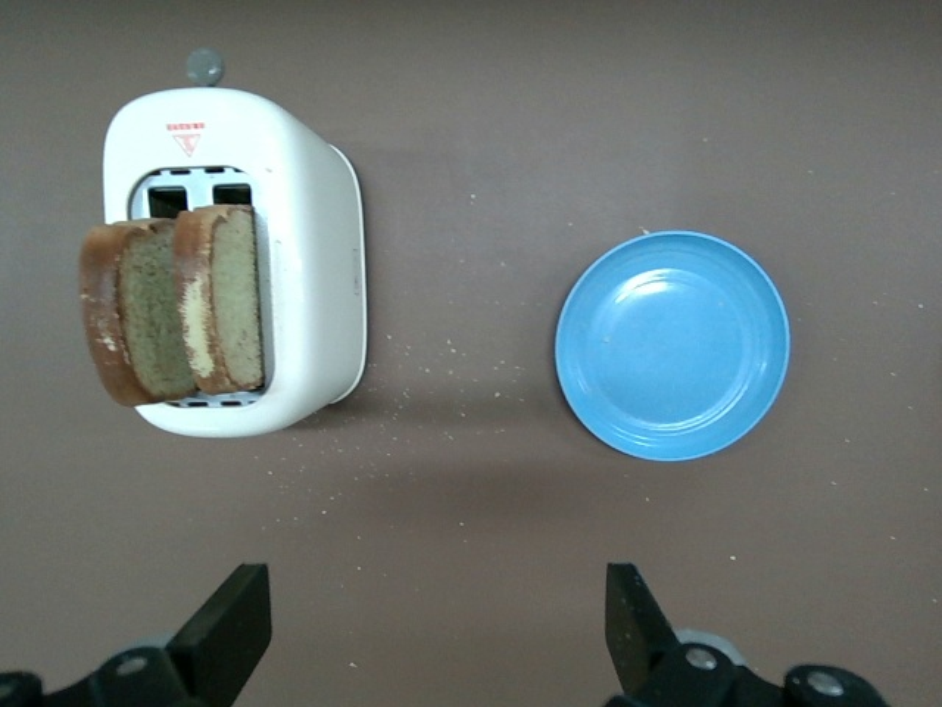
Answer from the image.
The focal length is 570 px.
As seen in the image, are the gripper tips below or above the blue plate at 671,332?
Below

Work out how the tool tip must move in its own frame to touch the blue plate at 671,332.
Right 183 mm; up 57 mm; forward 345 mm

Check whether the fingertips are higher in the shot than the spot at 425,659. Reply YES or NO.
YES

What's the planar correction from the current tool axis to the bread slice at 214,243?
Left 123 mm; up 110 mm

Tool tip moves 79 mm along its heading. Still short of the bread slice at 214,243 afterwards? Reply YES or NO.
YES

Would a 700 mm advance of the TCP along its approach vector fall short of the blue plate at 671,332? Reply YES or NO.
NO

